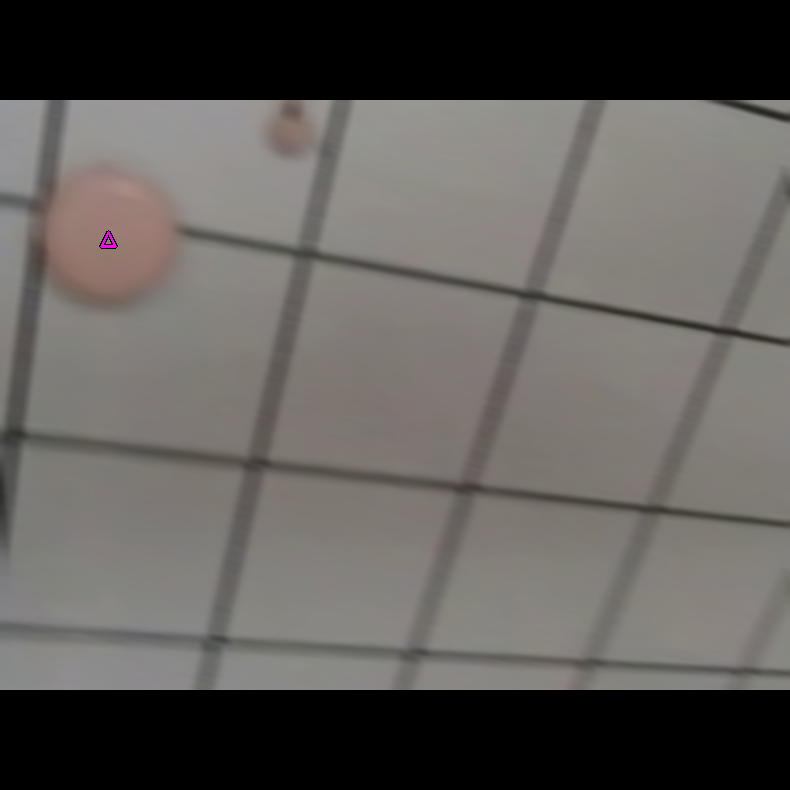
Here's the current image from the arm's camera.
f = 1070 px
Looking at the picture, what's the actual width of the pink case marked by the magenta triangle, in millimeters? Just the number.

49

